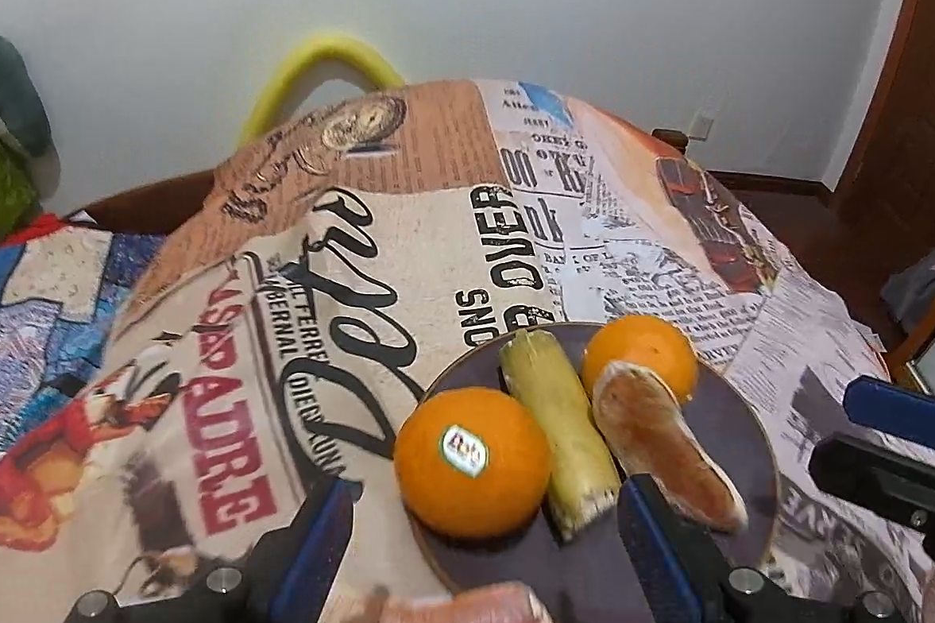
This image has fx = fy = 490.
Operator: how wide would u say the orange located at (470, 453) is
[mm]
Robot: 63 mm.
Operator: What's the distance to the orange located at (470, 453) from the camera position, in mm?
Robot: 183 mm.
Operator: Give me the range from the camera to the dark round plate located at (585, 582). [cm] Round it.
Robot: 20 cm.
